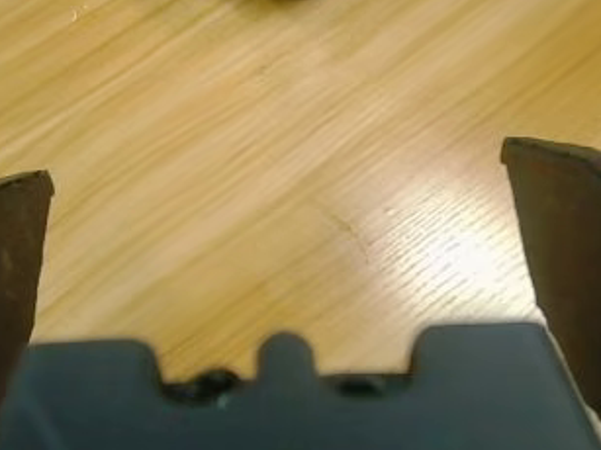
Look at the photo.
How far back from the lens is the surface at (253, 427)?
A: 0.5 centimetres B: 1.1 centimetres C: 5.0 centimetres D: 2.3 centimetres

C

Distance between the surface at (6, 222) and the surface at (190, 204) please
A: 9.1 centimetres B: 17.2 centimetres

B

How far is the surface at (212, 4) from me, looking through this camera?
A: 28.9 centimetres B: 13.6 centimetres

A

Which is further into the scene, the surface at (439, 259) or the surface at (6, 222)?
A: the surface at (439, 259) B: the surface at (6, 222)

A

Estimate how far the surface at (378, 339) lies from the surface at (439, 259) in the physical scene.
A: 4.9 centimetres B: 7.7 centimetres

A

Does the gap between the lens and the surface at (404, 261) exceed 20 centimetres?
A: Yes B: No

A

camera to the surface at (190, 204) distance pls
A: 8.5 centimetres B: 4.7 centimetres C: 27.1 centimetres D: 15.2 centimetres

C

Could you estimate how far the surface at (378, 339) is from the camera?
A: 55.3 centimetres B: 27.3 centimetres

B

